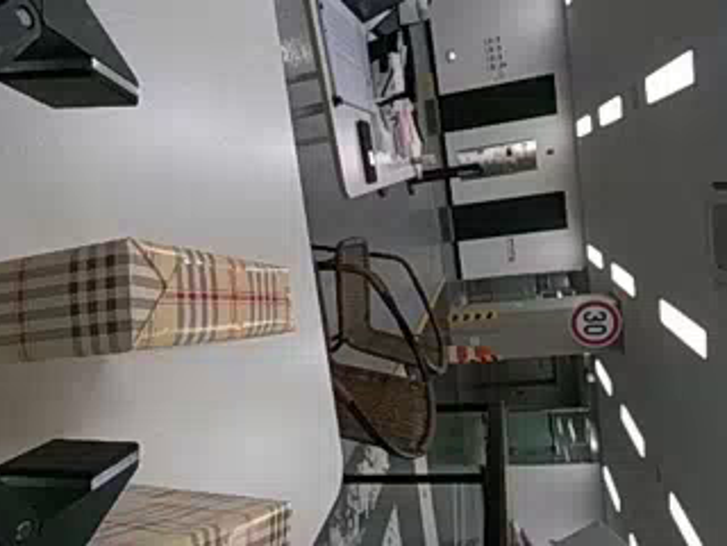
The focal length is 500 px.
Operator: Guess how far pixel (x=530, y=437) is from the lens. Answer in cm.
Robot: 951 centimetres
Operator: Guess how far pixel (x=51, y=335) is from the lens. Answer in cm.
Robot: 14 centimetres
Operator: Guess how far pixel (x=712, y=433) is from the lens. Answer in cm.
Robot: 437 centimetres
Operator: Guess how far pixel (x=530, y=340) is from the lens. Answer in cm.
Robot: 781 centimetres
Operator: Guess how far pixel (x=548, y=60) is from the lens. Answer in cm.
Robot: 887 centimetres
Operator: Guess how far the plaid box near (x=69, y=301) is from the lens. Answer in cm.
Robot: 14 centimetres
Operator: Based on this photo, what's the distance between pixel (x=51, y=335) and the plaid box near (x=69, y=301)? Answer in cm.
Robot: 1 centimetre
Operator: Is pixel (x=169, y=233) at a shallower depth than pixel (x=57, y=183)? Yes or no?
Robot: No
